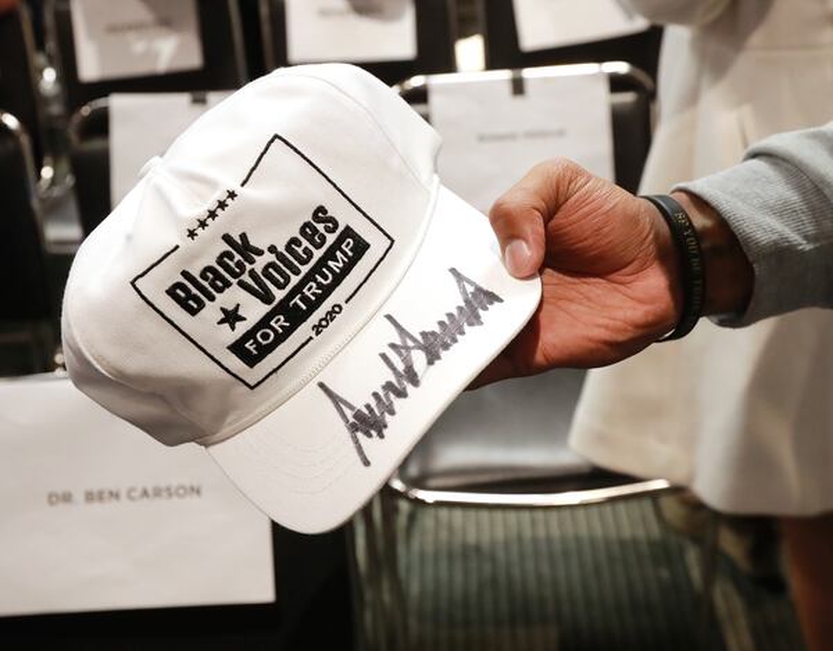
<question>Any idea how far the black wristband at pixel (686, 263) is from the cap brim at pixel (386, 379)? Roughly is fine. Use a full sentence.</question>
<answer>Taking depth into account, the black wristband at pixel (686, 263) and the cap brim at pixel (386, 379) are 7in apart.</answer>
<question>13in — is the black wristband closer than that to the camera?</question>
<answer>No.</answer>
<question>What's the depth to the rectangular border outline on cap at pixel (242, 183)? Roughly is fine. Use a full sentence.</question>
<answer>From the lens, the rectangular border outline on cap at pixel (242, 183) is about 26in away.</answer>
<question>What's the distance from my viewpoint to the white baseball cap at pixel (292, 293)? Roughly is fine. Use a full sentence.</question>
<answer>Seen from the camera, the white baseball cap at pixel (292, 293) lies at a depth of 26in.</answer>
